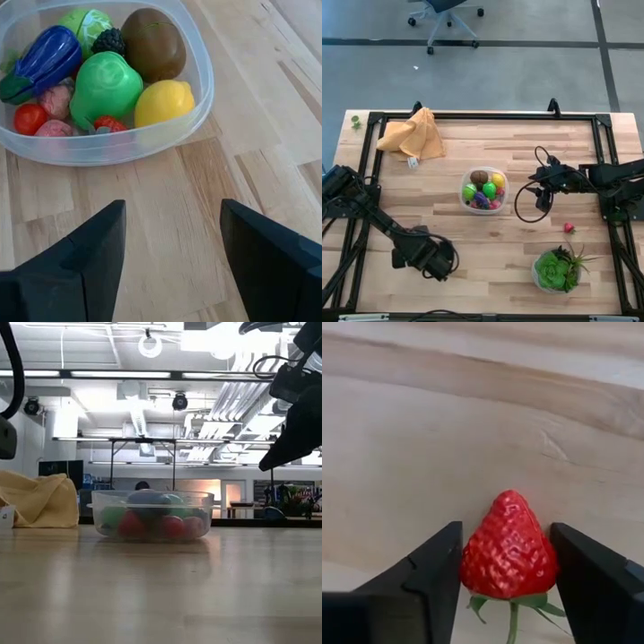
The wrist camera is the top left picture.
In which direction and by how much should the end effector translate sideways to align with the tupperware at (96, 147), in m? left by 0.05 m
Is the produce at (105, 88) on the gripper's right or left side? left
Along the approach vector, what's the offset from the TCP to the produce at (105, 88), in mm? about 115 mm
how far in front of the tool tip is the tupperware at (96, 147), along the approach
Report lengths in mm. about 97 mm
